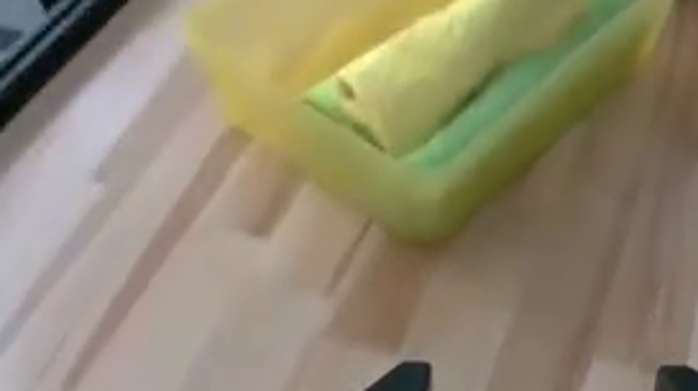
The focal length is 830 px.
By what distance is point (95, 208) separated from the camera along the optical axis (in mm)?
474

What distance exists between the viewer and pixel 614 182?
1.475ft

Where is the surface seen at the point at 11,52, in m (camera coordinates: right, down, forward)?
(-0.196, -0.083, 0.534)

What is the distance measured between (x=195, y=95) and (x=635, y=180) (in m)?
0.27

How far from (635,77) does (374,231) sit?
200 mm

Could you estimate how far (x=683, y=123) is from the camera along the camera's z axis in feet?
1.56

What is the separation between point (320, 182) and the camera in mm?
461

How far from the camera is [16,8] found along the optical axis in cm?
204.7

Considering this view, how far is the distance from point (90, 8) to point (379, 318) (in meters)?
0.30

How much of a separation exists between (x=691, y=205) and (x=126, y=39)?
1.206 feet

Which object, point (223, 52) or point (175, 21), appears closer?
point (223, 52)

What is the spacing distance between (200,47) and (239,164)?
0.221 ft

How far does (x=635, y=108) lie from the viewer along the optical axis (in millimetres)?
488

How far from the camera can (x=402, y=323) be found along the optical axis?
40.3 cm

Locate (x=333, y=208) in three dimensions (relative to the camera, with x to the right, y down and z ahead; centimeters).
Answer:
(-0.6, 0.8, 45.7)

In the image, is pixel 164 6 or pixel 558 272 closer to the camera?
pixel 558 272

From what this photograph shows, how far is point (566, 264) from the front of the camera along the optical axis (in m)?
0.42

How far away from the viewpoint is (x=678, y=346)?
0.38 meters

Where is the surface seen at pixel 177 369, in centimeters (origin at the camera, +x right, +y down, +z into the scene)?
(-7.9, 8.3, 40.2)

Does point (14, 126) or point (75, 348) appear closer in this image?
point (75, 348)

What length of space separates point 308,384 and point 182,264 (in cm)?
10.0
